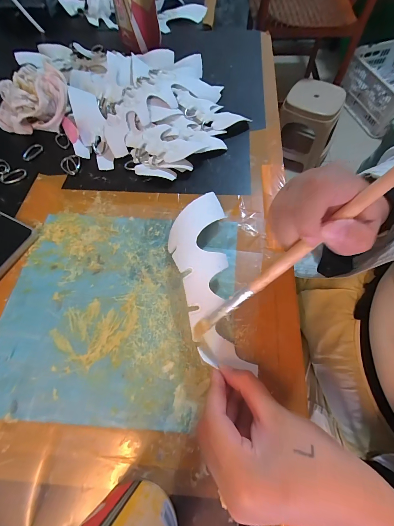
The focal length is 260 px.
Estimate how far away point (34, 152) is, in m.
0.375
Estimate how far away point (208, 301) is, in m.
0.256
